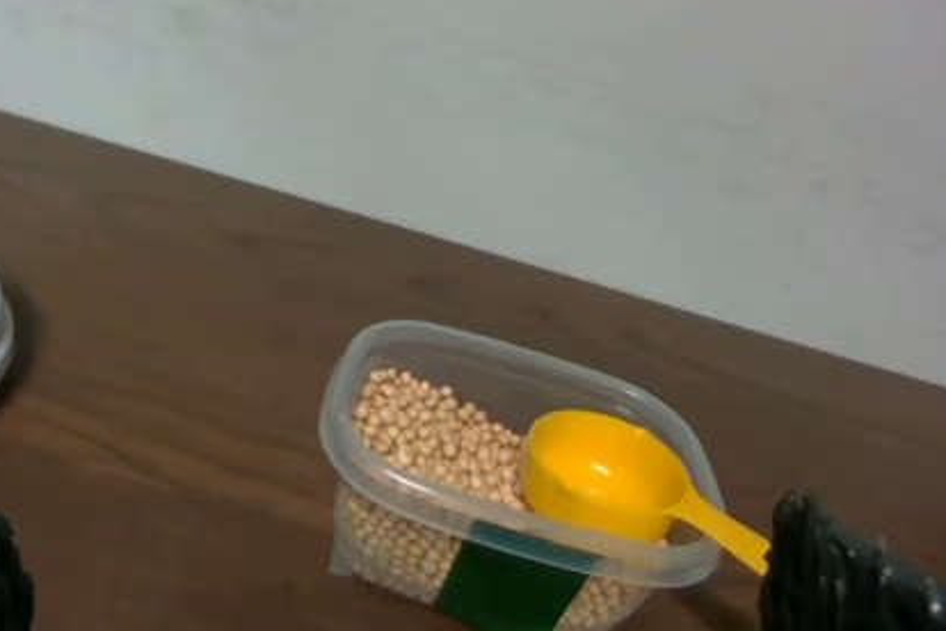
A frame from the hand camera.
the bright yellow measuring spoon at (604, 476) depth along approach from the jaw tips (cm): 17.4
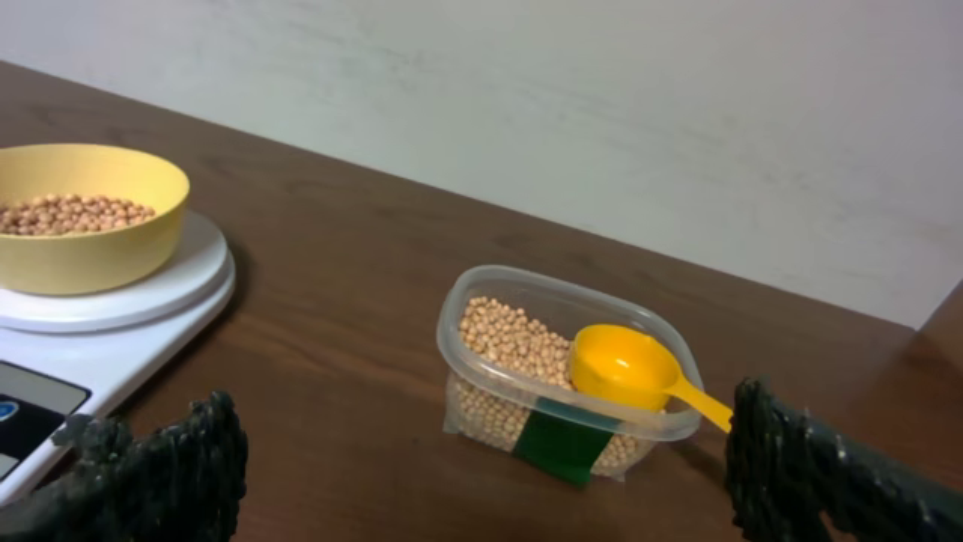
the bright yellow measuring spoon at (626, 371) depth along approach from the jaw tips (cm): 17.3
